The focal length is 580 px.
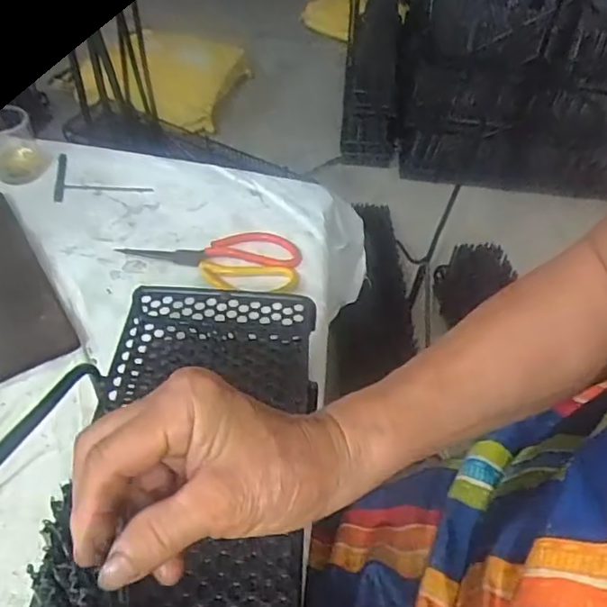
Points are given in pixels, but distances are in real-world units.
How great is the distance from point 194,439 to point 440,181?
1677 millimetres

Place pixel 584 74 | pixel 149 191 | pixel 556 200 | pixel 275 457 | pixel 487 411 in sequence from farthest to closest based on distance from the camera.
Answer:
pixel 556 200
pixel 584 74
pixel 149 191
pixel 487 411
pixel 275 457

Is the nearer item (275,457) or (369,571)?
(275,457)

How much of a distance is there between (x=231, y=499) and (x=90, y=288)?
1.358ft

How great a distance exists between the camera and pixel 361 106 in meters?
1.72

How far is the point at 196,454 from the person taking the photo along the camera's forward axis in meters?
0.23

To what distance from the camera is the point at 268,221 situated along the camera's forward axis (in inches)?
27.56

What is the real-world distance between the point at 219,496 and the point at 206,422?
29 millimetres

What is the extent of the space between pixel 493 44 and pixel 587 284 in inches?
52.68

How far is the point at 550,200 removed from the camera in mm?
1815

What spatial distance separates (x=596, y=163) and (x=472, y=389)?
1.73 metres

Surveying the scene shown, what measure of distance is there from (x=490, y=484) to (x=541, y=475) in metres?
0.07

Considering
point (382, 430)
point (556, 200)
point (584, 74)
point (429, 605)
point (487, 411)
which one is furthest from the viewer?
point (556, 200)

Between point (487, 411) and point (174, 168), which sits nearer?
point (487, 411)

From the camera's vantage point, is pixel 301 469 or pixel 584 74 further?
pixel 584 74

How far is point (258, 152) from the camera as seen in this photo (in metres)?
2.41

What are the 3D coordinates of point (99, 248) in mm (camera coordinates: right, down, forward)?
(-222, -60, 630)

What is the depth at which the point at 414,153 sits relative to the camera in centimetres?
168.8

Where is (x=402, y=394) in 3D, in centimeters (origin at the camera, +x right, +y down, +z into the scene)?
(4.7, 4.4, 27.7)

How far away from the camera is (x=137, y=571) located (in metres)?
0.23

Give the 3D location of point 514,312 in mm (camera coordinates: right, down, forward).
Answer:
(115, 5, 315)

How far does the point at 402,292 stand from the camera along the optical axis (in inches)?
47.38

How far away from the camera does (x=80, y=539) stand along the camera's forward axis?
228 millimetres
